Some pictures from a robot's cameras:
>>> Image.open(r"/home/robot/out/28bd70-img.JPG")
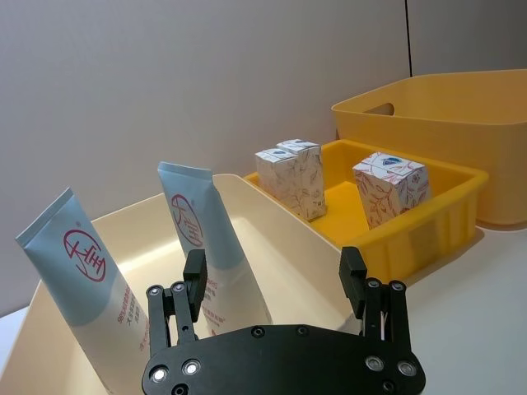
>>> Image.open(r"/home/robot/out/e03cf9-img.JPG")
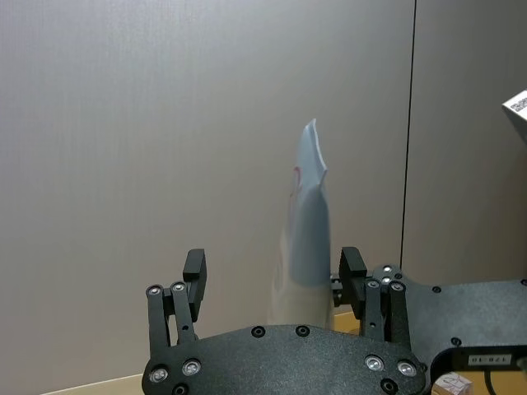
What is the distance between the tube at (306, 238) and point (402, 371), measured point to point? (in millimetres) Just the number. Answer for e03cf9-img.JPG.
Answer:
68
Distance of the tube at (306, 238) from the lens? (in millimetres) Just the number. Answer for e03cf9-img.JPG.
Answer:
158
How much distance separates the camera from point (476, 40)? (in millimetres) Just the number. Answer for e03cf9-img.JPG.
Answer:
639
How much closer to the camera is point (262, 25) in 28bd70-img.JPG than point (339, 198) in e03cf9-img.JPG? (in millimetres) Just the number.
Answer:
77
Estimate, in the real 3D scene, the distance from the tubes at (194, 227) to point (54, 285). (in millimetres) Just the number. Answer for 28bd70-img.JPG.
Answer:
82
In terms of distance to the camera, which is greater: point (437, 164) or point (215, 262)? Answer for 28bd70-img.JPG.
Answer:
point (437, 164)
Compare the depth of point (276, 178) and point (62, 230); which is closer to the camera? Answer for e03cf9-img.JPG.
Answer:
point (62, 230)
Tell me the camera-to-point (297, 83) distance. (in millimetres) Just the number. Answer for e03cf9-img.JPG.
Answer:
476
